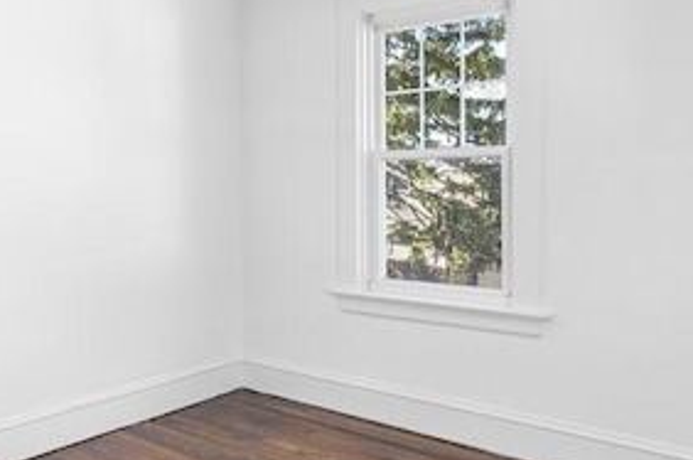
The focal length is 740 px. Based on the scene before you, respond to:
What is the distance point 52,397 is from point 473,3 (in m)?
2.82

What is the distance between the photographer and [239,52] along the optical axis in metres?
4.54

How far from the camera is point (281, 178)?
4.41m

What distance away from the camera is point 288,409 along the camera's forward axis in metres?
4.23

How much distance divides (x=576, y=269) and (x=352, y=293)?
1.19 m

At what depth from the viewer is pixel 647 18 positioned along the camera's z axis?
3.27 metres

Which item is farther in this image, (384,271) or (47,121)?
(384,271)

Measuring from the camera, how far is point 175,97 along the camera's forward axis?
4.11 meters

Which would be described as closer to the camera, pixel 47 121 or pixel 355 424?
pixel 47 121

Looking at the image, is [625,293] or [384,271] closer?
[625,293]

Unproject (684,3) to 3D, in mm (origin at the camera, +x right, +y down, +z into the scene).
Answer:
(1338, -921, 3189)

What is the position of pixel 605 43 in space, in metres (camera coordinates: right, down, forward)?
(1.09, -0.81, 3.37)

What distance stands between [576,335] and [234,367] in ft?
6.75

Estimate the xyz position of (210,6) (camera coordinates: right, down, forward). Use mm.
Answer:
(-833, -1343, 4314)

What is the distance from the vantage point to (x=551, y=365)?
3552mm

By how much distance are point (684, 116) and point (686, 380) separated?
1.07 metres

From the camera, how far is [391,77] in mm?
4111

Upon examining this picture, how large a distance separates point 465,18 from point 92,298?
7.76 ft

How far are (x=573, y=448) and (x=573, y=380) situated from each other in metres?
0.30

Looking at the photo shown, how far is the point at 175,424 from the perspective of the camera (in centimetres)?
390

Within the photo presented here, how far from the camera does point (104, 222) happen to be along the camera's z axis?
3.71 meters
